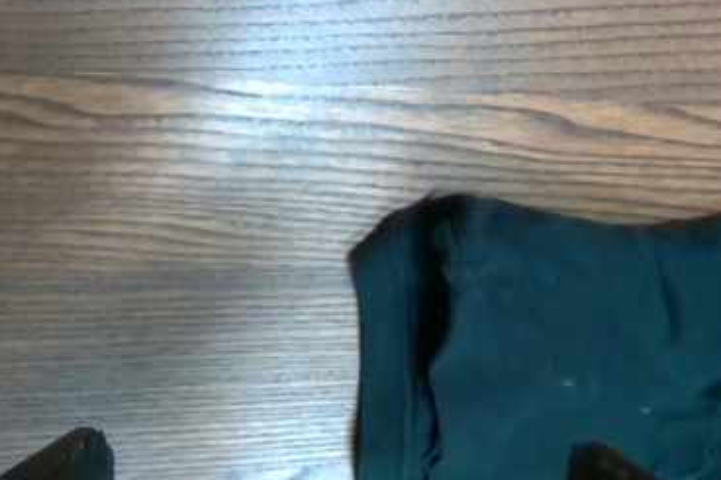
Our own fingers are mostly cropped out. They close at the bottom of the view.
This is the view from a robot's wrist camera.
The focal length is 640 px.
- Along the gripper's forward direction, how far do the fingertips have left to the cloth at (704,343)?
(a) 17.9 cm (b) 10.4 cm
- a
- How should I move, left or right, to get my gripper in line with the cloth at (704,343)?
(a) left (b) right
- b
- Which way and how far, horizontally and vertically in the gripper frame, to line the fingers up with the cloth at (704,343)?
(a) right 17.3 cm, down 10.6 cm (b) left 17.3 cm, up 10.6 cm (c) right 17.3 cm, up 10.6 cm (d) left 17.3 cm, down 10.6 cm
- a
